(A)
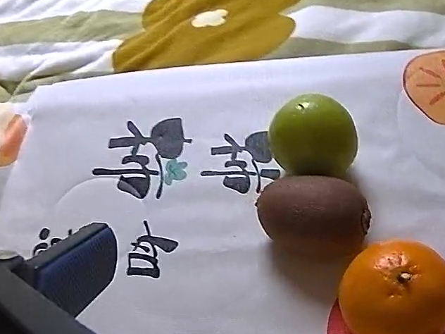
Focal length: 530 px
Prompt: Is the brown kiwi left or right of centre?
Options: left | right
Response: right

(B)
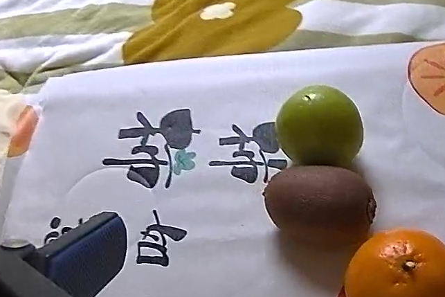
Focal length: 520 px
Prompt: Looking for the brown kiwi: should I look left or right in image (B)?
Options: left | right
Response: right

